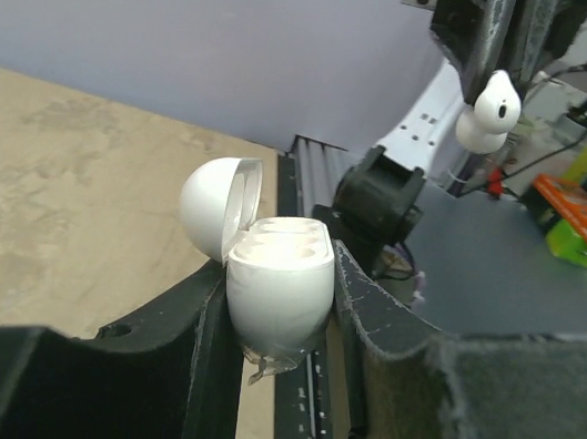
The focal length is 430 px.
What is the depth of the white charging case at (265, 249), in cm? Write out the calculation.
Actual size ≈ 4.4 cm
Opposite edges: (220, 159), (312, 340)
Size in pixels = √((312 - 220)² + (340 - 159)²) = 203 px
Depth = focal length × actual size / size in pixels = 430 × 4.4 / 203 = 9.3 cm
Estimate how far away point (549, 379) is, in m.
0.032
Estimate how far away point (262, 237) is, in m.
0.104
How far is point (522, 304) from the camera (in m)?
0.596
